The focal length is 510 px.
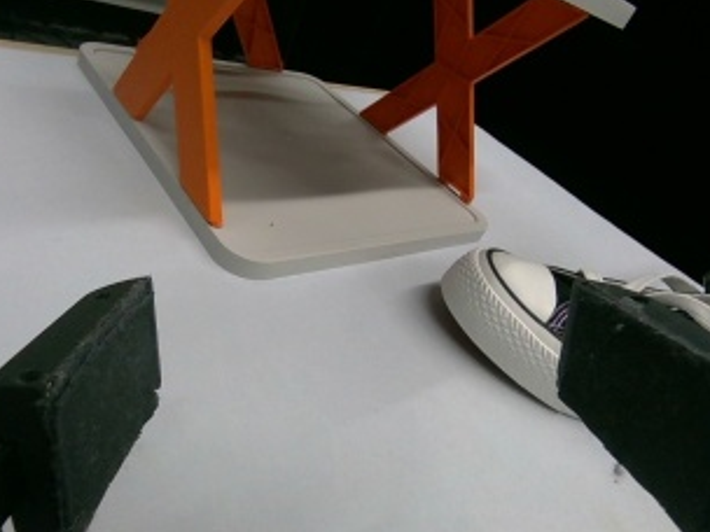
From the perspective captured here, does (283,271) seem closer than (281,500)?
No

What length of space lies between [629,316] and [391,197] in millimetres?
297

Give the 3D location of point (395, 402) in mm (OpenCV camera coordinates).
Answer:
(18, 62, 232)

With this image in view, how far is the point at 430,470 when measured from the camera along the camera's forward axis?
0.693 feet

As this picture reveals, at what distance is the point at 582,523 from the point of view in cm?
22.4

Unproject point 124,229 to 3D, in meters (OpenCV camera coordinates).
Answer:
(-0.115, -0.018, 0.244)

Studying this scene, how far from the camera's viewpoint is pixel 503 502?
214mm

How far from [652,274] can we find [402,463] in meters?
0.401

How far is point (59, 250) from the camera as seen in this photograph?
0.216 m

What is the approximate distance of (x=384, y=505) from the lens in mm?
189

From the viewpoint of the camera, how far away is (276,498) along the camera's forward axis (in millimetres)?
173

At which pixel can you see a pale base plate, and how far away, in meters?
(311,166), 0.363 meters

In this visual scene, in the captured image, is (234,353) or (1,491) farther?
(234,353)

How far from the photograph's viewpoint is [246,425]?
7.45 inches

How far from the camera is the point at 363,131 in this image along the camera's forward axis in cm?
45.9

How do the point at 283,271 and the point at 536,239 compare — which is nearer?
the point at 283,271

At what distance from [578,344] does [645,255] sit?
1.675 ft

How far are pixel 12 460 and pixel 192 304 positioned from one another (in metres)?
0.166
